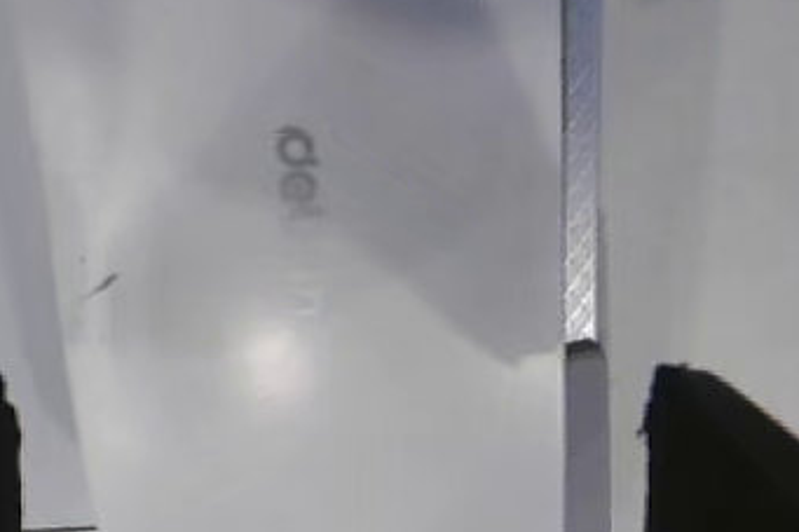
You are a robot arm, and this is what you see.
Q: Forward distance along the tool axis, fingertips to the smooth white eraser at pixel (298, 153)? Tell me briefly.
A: 30 millimetres more.
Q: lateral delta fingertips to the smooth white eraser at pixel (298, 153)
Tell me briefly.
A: Should be 3 millimetres left.
